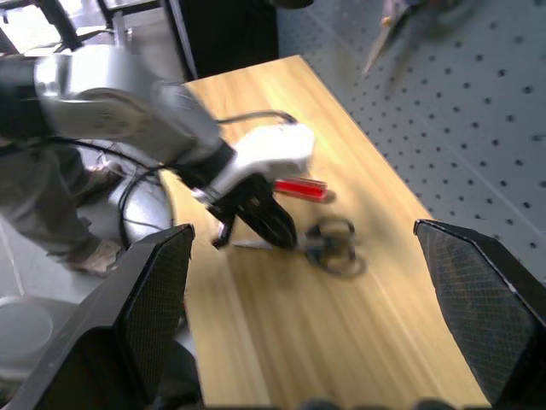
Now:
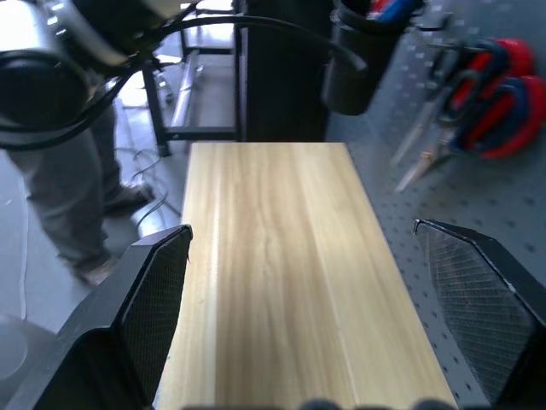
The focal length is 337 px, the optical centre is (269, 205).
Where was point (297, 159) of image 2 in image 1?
[257, 81]
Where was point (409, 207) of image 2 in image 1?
[378, 89]
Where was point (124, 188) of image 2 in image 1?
[91, 172]
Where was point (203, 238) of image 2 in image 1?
hidden
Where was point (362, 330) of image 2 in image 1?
[361, 214]
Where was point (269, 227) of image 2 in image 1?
hidden
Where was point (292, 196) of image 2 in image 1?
[262, 116]
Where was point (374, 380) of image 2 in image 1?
[383, 252]
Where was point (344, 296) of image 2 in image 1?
[337, 190]
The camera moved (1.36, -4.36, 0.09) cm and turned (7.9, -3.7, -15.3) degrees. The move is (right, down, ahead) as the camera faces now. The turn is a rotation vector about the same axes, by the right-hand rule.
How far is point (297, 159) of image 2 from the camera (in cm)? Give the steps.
In image 1: (257, 81)
Lens distortion: small
Without the rotation = (257, 81) rotated by (-7.9, 3.7, 15.3) degrees = (305, 135)
Parallax in y = 135 - 159 = -24 px
Pixels from centre = 135 - 205 = -70 px
Depth = (focal length * move down - pixels from centre * move ahead) / parallax = (337 * (-4.36) - (-70) * 0.09) / (-24) = (-1469.32 - (-6.3)) / (-24) = -1463.02 / (-24) = 61.0 cm
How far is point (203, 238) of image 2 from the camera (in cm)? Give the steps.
In image 1: hidden, so can't triangulate
Estimated depth ≈ 44.6 cm
